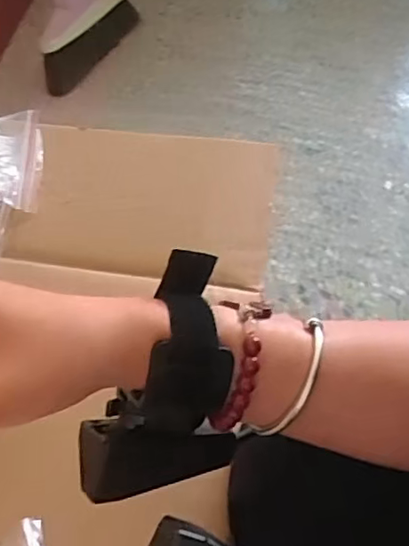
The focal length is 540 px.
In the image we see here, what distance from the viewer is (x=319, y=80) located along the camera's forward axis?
4.117 ft

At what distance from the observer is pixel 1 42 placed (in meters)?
1.324

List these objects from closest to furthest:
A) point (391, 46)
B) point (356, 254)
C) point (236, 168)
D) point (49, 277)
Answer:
point (49, 277), point (236, 168), point (356, 254), point (391, 46)

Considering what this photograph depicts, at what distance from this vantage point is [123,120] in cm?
118.9

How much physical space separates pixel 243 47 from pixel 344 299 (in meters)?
0.750

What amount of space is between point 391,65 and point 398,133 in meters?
0.256

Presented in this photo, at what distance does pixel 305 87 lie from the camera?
1236 mm

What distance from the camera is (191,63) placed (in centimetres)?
128.3

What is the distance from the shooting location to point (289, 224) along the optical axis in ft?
3.314

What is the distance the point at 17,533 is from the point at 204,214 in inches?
9.75

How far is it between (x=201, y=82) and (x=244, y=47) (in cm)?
20.5

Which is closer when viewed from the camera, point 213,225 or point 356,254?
point 213,225

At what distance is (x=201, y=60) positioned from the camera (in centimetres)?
128.4

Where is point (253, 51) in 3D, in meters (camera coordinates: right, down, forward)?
(0.127, -0.563, 1.320)

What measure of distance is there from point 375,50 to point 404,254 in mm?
652

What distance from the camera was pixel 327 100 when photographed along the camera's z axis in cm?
121.0

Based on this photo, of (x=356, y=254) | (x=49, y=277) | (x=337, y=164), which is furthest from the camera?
(x=337, y=164)

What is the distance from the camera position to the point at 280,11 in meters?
1.421

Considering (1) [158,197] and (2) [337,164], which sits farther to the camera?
(2) [337,164]

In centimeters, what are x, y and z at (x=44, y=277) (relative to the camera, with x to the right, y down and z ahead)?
(-12.3, 0.2, 41.7)

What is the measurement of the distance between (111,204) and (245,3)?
1227mm

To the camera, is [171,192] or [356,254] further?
[356,254]

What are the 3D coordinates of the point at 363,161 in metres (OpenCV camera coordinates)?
(0.326, -0.231, 1.113)
